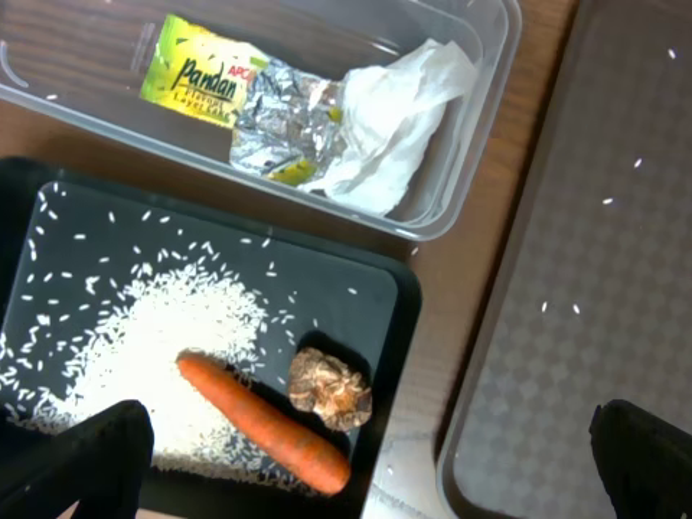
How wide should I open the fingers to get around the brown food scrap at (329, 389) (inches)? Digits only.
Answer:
1.4
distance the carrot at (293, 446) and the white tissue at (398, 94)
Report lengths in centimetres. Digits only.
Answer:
23.1
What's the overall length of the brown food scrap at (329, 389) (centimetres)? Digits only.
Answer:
6.1
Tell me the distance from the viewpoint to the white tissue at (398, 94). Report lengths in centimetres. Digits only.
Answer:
28.2
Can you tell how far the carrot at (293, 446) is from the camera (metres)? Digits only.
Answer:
0.301
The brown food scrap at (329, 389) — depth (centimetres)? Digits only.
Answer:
30.5
